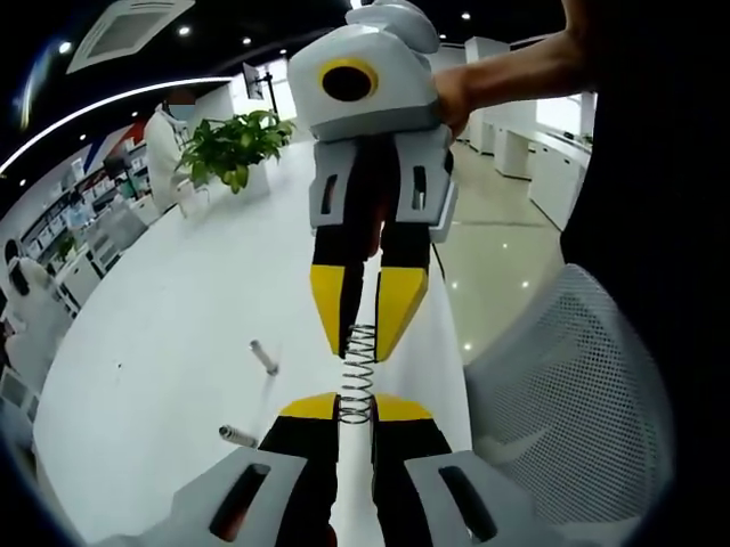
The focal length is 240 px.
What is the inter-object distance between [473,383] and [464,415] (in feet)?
0.129

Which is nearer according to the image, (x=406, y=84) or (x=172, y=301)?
(x=406, y=84)

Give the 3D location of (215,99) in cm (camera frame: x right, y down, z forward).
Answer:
(-327.0, -418.5, 353.1)

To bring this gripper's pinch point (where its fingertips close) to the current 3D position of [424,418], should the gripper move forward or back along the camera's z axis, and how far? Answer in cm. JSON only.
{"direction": "back", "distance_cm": 3.8}

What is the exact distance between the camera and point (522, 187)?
8.392 feet

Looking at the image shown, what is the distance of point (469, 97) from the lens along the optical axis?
148 millimetres

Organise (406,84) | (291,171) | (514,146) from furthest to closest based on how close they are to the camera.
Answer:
(514,146)
(291,171)
(406,84)

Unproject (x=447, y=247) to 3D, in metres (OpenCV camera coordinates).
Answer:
(0.679, -0.277, 1.756)

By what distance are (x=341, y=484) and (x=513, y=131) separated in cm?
355.5

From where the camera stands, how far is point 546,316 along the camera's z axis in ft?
0.523

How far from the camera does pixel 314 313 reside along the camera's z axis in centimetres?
33.8

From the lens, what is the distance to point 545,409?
14.3 cm

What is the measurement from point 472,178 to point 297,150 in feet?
8.179

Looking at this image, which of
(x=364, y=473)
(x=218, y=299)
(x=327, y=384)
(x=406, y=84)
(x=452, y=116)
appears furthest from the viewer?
(x=218, y=299)

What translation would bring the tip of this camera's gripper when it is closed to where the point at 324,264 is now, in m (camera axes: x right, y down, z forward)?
(-0.022, -0.069, 0.011)

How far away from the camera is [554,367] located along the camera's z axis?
145 millimetres

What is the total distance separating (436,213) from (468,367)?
213mm

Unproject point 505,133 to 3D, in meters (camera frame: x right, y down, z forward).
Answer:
(1.949, -1.994, 2.310)

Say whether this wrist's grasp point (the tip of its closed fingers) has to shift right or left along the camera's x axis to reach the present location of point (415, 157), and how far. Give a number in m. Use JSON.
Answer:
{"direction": "right", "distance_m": 0.027}

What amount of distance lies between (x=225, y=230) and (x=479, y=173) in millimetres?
3500

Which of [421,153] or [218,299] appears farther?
[218,299]

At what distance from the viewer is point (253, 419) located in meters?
0.226

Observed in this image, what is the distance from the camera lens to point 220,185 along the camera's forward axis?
1.046 m

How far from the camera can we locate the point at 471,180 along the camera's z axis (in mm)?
2745

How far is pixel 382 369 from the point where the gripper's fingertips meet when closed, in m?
0.155

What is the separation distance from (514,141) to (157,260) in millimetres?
3734

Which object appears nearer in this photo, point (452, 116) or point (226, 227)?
point (452, 116)
